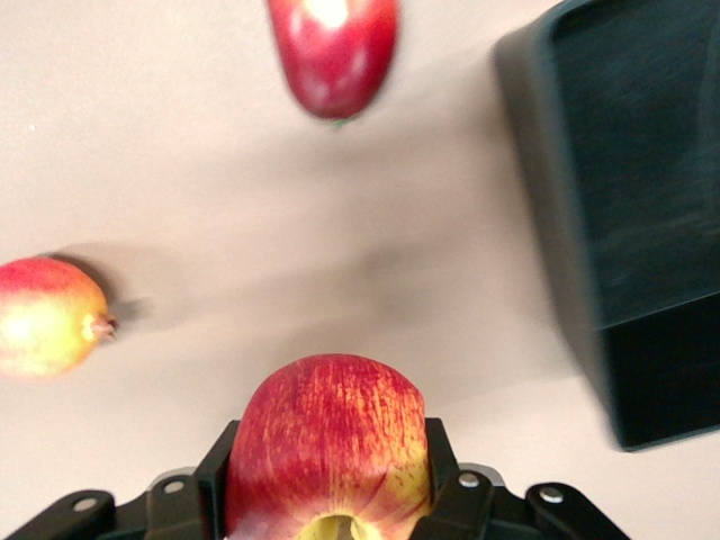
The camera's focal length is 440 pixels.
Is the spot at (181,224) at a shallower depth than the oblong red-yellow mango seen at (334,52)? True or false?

False.

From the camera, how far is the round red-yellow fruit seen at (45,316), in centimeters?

26.1 cm.

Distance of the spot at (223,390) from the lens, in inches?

14.1 in.

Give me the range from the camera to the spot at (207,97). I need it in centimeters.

25.8 cm.

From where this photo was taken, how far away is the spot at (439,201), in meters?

0.288 m.

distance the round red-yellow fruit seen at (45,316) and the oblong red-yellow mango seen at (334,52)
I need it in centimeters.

22.8 cm.

